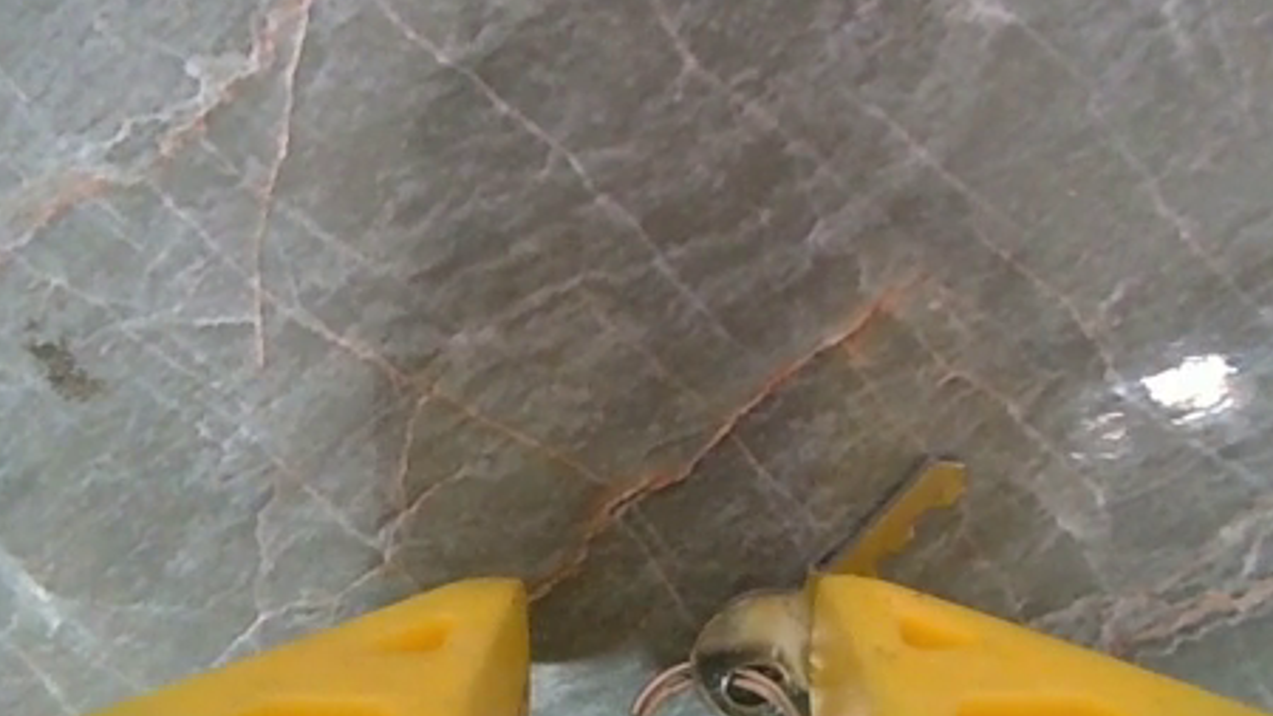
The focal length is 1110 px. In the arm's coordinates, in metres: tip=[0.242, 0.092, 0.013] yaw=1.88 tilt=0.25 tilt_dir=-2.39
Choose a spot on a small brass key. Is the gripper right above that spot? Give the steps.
Small brass key: at (889, 522)
Where the gripper would land: (674, 616)
Offset right in the image: about 0.018 m
Offset up in the image: about 0.009 m
Image right, in the arm's axes = (cos(yaw), sin(yaw)) = (cos(1.88), sin(1.88)) = (-0.304, 0.953)
Image up, in the arm's axes = (-sin(yaw), cos(yaw)) = (-0.953, -0.304)
Move = offset right * image right + offset up * image up = 0.018 * (-0.304, 0.953) + 0.009 * (-0.953, -0.304) = (-0.014, 0.014) m
Target = tip + move = (0.242, 0.092) + (-0.014, 0.014) = (0.228, 0.106) m
Length of the move = sqrt((-0.014)^2 + 0.014^2) = 0.01980 m
Lined up (within 0.02 m)? 0.01980 < 0.02, so yes
